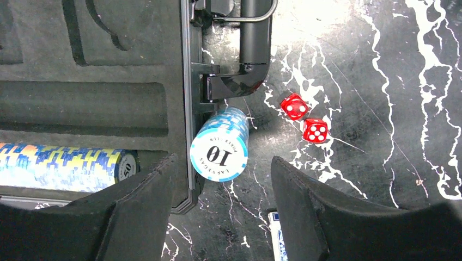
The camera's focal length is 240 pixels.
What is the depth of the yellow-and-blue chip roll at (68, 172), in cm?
19.0
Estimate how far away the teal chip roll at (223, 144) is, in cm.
16.3
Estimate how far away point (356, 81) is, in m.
0.201
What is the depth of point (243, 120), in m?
0.198
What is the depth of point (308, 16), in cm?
19.0
